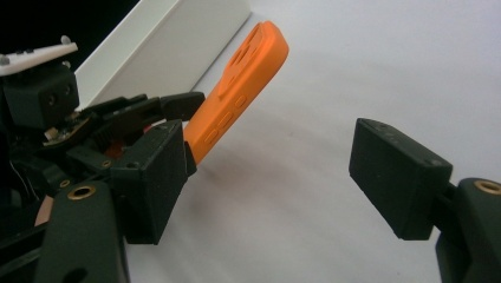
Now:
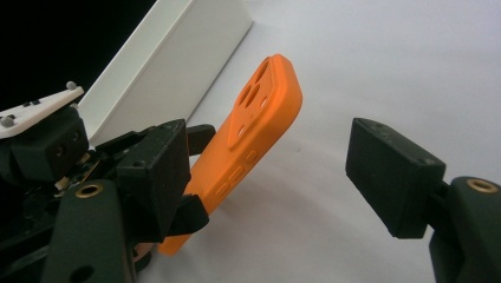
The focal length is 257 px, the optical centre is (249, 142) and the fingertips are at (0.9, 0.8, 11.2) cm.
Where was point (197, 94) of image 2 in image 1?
[197, 73]
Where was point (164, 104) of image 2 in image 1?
[164, 78]
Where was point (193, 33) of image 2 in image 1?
[194, 13]
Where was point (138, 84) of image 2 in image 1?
[141, 54]
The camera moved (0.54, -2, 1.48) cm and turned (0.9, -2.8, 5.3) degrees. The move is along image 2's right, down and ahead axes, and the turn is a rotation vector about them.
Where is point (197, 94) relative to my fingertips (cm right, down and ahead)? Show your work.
In image 1: (197, 73)
Lens distortion: small
Corrected for the turn = (197, 73) rotated by (-0.9, 2.8, -5.3) degrees = (204, 82)
Parallax in y = 82 − 94 = -12 px
Pixels from centre = 82 − 142 = -60 px
Depth = (focal length × move down − pixels from centre × move ahead) / parallax = (257 × (-2) − (-60) × 1.48) / (-12) = (-514 − (-88.8)) / (-12) = -425.2 / (-12) = 35.4 cm
Right of the camera = (x − centre x) × depth / focal length = (197 − 249) × 35.4 / 257 = -7.2 cm
Down from the camera = (y − centre y) × depth / focal length = (94 − 142) × 35.4 / 257 = -6.6 cm
From the fingertips = (right, down, depth) − fingertips = (-7.2, -6.6, 35.4) − (0.9, 0.8, 11.2) = (-8.1, -7.4, 24.2) cm
Between the fingers? no
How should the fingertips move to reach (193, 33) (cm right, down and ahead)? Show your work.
In image 1: (194, 13)
Lens distortion: small
Corrected for the turn = (194, 13) rotated by (-0.9, 2.8, -5.3) degrees = (196, 24)
Parallax in y = 24 − 33 = -9 px, too small to triangulate
Depth by eye ≈ 31.9 cm
Right of the camera = (x − centre x) × depth / focal length = (193 − 249) × 31.9 / 257 = -7.0 cm
Down from the camera = (y − centre y) × depth / focal length = (33 − 142) × 31.9 / 257 = -13.5 cm
From the fingertips = (right, down, depth) − fingertips = (-7.0, -13.5, 31.9) − (0.9, 0.8, 11.2) = (-7.9, -14.3, 20.7) cm
Between the fingers? no
